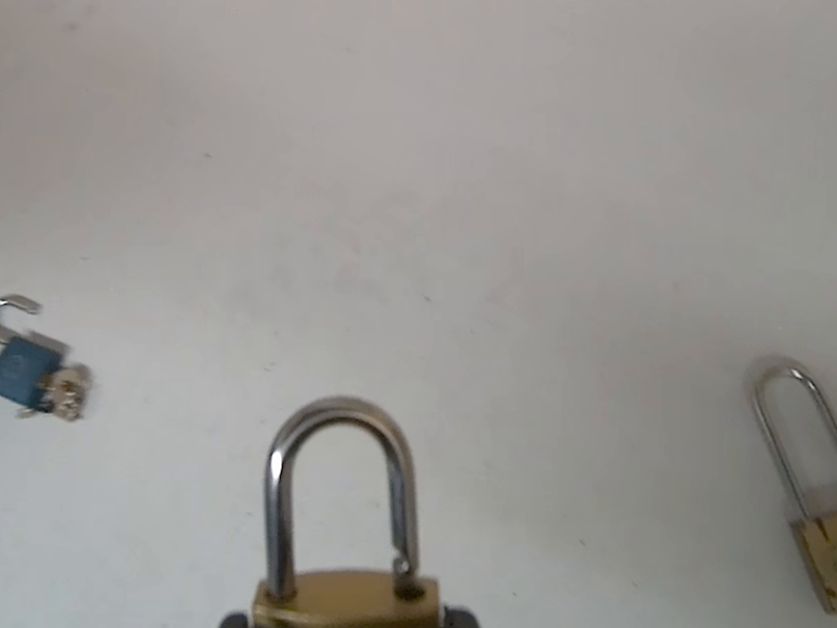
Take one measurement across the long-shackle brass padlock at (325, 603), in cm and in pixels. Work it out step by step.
Actual span ≈ 2.4 cm
Endpoints: (253, 605), (439, 601)
Span in pixels = √((439 − 253)² + (605 − 601)²) = 186 px
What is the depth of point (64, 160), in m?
0.357
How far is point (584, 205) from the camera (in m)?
0.294
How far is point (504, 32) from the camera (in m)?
0.339
